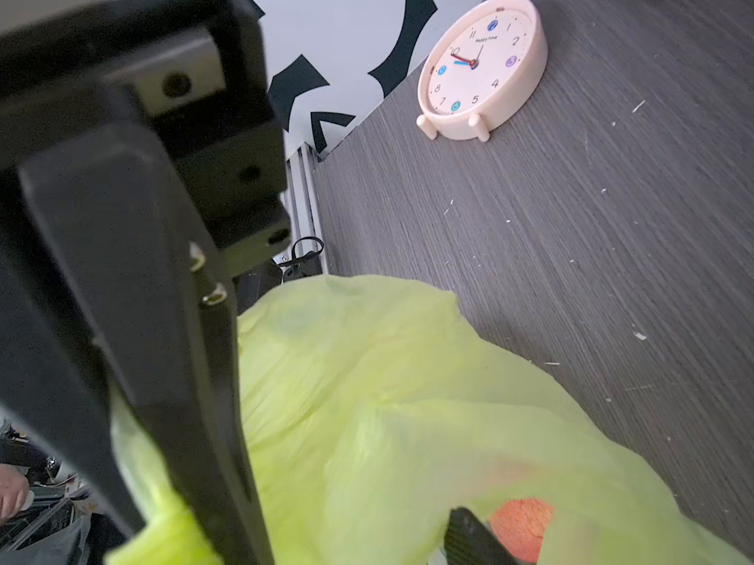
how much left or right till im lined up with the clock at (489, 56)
It comes to 154mm right.
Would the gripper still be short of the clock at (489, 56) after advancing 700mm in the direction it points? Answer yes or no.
no
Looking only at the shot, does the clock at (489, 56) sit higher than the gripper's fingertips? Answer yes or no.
Yes.
